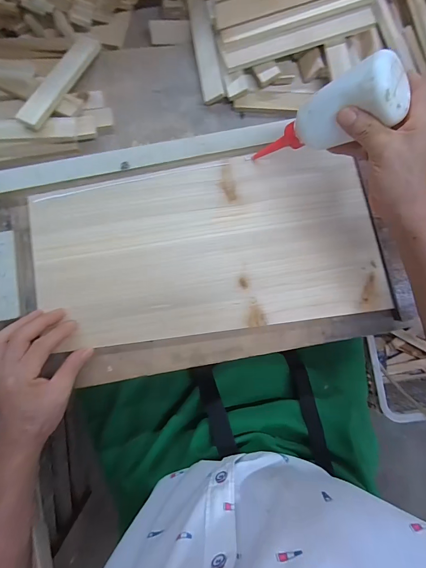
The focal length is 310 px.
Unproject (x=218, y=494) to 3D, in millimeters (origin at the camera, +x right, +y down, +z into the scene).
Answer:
(5, 189, 285)

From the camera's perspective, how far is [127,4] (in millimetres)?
429

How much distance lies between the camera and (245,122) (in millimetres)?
428

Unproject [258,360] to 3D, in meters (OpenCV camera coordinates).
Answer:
(0.071, 0.119, 0.491)

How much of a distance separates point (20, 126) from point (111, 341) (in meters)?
0.286

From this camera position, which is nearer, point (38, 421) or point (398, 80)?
point (398, 80)

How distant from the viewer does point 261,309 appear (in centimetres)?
38.1

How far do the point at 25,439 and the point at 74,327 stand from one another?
0.117 m

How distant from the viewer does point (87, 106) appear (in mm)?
396

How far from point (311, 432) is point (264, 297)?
196mm

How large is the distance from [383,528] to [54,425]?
0.305m

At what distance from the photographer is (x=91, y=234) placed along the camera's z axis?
37.4 cm

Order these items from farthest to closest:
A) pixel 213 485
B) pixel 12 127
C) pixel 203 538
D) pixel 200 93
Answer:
pixel 200 93 > pixel 12 127 > pixel 213 485 > pixel 203 538

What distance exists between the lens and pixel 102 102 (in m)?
0.408

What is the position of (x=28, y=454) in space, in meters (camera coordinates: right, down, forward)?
(-0.186, 0.171, 0.317)

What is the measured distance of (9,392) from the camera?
0.303 meters

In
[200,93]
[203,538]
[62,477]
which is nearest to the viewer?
[203,538]

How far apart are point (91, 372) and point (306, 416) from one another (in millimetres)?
289

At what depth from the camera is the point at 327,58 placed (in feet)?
1.344

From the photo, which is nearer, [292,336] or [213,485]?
[213,485]

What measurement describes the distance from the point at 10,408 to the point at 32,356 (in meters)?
0.050

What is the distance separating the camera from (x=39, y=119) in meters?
0.365

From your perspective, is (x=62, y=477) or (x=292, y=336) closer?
(x=292, y=336)
